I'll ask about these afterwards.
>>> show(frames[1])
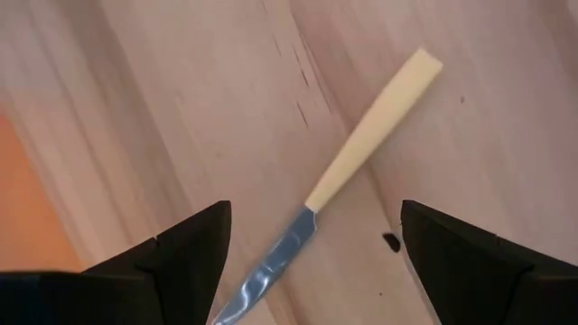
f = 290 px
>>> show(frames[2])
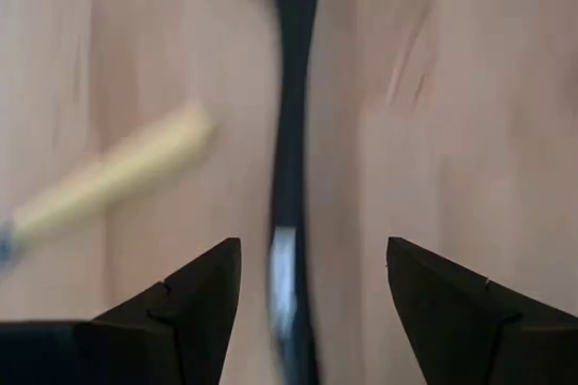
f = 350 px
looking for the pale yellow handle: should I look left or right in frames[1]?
right
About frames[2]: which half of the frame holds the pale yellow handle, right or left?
left
